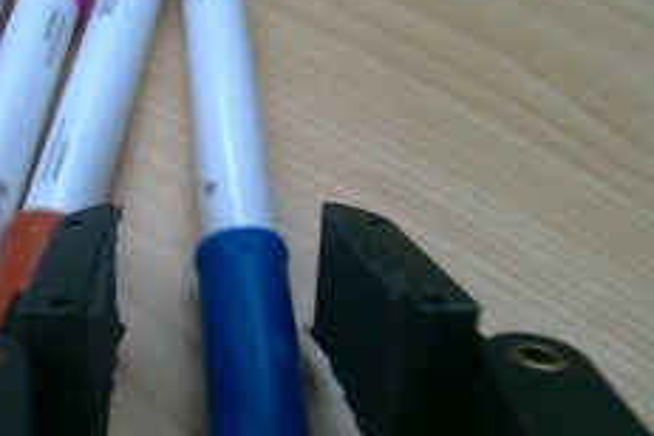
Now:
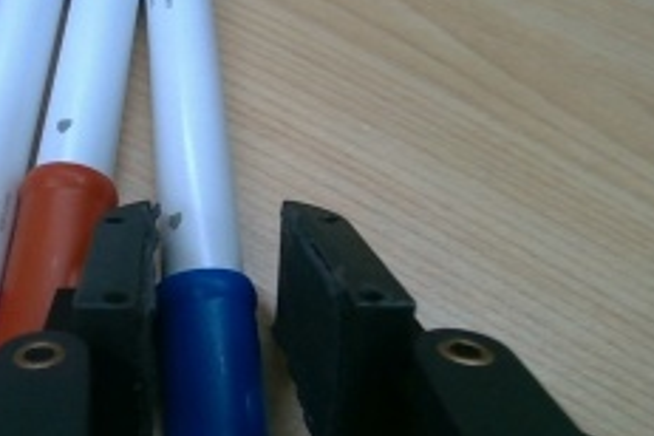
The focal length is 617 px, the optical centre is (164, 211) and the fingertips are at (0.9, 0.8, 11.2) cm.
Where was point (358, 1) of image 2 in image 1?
[471, 61]
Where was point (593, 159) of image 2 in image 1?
out of view
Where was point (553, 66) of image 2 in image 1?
out of view
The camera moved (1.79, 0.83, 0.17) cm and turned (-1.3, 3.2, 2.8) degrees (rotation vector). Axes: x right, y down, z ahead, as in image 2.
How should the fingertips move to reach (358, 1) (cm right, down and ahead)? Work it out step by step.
Match in image 1: (471, 61)
Lens distortion: small
Corrected for the turn = (471, 61) rotated by (1.3, -3.2, -2.8) degrees = (423, 36)
Parallax in x = 423 - 358 = 65 px
Pixels from centre = 423 - 164 = 259 px
Depth = (focal length · move right - pixels from centre · move ahead) / parallax = (617 · 1.79 - 259 · 0.17) / 65 = (1104.43 - 44.03) / 65 = 1060.4 / 65 = 16.3 cm
Right of the camera = (x - centre x) · depth / focal length = (358 - 164) · 16.3 / 617 = 5.1 cm
Down from the camera = (y - centre y) · depth / focal length = (1 - 211) · 16.3 / 617 = -5.5 cm
From the fingertips = (right, down, depth) - fingertips = (5.1, -5.5, 16.3) - (0.9, 0.8, 11.2) = (4.2, -6.3, 5.1) cm
If I closed now, would that point be between the fingertips? no
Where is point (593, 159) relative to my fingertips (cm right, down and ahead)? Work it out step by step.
Match in image 1: out of view, so can't triangulate
Estimated depth ≈ 13.5 cm
Right of the camera = (x - centre x) · depth / focal length = (593 - 164) · 13.5 / 617 = 9.4 cm
Down from the camera = (y - centre y) · depth / focal length = (159 - 211) · 13.5 / 617 = -1.1 cm
From the fingertips = (right, down, depth) - fingertips = (9.4, -1.1, 13.5) - (0.9, 0.8, 11.2) = (8.5, -1.9, 2.3) cm
If I closed now, would that point be between the fingertips? no
